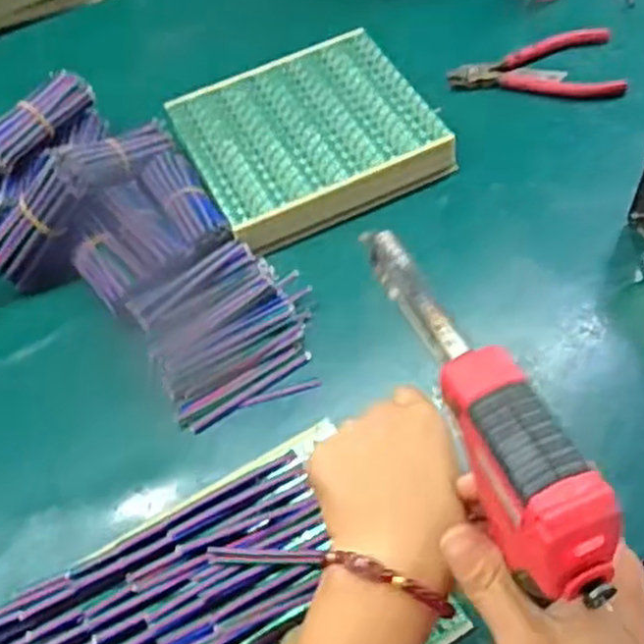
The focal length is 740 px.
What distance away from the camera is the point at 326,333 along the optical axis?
0.544 metres

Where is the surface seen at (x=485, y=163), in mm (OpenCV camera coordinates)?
(139, -133, 635)

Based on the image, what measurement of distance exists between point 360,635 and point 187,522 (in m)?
0.190

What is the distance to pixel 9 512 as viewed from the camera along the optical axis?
1.594 ft

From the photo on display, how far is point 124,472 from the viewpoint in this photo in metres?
0.502

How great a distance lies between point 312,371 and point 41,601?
231mm

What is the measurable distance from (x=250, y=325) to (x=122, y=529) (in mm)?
169

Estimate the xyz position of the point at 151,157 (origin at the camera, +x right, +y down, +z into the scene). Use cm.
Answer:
(-14.2, -13.5, 62.6)

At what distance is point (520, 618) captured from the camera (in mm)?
284

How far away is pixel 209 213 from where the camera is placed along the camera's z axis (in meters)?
0.585

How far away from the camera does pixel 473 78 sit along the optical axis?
0.675m

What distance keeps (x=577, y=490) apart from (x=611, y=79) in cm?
53.6

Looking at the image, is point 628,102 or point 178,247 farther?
point 628,102

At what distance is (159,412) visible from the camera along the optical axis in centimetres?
52.2

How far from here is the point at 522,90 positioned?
0.676 m

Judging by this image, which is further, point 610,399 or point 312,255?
point 312,255

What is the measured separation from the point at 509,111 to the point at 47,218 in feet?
1.313

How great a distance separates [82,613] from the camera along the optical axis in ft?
1.434

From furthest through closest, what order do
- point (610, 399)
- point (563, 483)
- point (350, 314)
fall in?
point (350, 314) > point (610, 399) > point (563, 483)

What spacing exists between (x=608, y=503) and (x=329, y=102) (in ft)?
1.566

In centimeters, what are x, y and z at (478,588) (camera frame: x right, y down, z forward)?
(6.4, 10.9, 29.4)

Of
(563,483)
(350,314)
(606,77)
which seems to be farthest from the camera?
(606,77)
